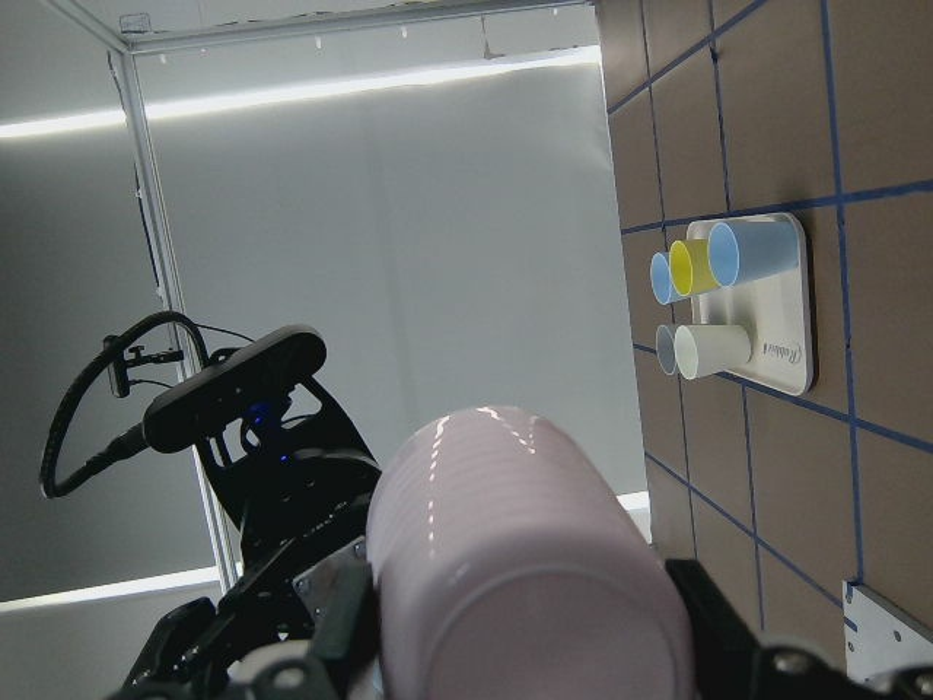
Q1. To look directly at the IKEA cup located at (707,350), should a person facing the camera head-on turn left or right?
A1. left

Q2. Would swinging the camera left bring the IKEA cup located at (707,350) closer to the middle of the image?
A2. no

